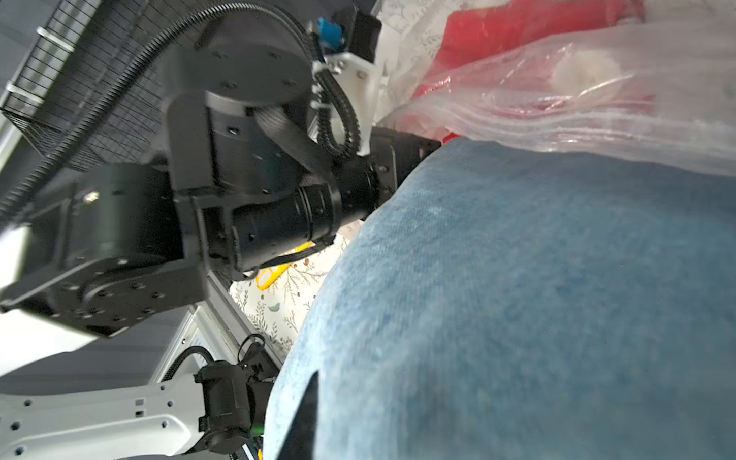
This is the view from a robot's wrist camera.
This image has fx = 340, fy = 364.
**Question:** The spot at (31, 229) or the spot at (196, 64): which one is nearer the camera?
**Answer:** The spot at (196, 64)

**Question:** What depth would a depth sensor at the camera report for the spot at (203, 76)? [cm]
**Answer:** 14.4cm

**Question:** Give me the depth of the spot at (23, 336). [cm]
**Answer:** 18.1cm

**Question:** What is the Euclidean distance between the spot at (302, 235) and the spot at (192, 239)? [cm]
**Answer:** 6.0cm

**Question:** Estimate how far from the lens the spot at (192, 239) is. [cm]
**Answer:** 17.6cm

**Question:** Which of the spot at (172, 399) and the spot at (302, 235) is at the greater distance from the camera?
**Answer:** The spot at (172, 399)

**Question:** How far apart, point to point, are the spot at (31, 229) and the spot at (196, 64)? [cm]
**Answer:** 13.1cm

